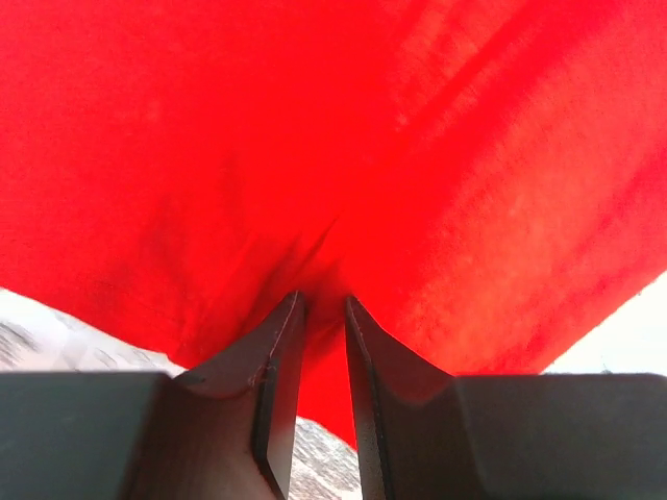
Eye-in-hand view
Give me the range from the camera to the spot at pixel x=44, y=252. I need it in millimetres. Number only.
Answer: 130
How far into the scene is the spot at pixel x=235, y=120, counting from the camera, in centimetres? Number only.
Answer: 11.9
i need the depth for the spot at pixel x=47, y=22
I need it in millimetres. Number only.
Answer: 102
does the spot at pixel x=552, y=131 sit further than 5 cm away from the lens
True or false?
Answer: True
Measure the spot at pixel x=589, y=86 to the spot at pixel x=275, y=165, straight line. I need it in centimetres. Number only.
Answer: 10.0
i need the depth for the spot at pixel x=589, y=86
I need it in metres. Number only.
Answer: 0.125
